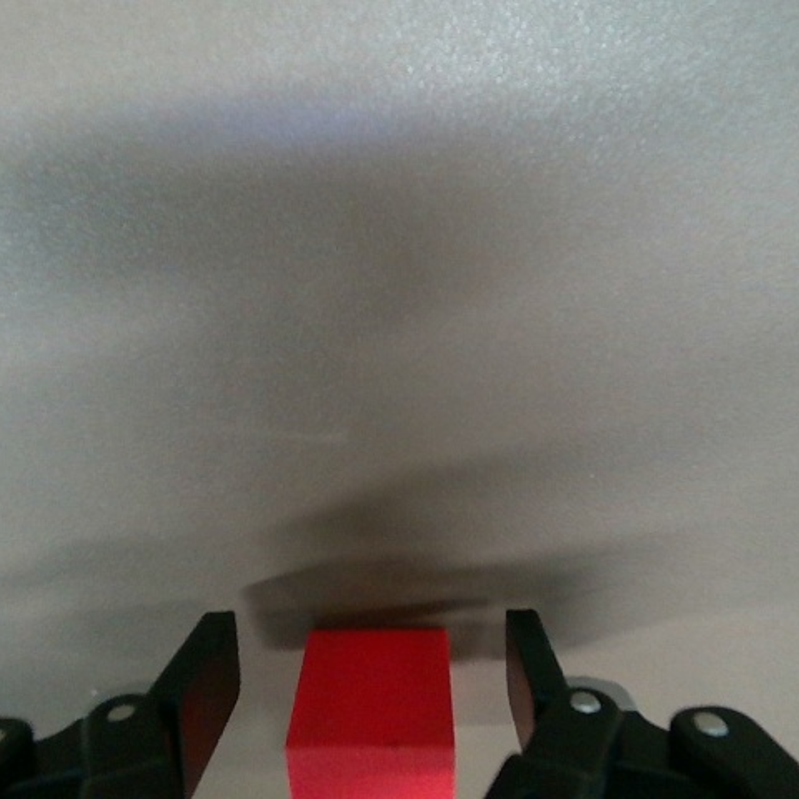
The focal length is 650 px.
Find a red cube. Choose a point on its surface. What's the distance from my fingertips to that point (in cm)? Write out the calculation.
Where the fingertips would meet: at (370, 636), depth: about 16.4 cm
Red cube: at (368, 699), depth: about 14.1 cm
Ahead = object depth - fingertip depth = 14.1 - 16.4 = -2.3 cm
Right of the fingertips: about 0.1 cm
Down from the fingertips: about 0.6 cm
Total distance = sqrt(ahead^2 + right^2 + down^2) = sqrt((-2.3)^2 + 0.1^2 + 0.6^2) = 2.4 cm
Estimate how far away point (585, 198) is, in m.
0.122
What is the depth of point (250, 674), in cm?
16.5
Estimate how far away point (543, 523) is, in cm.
14.8
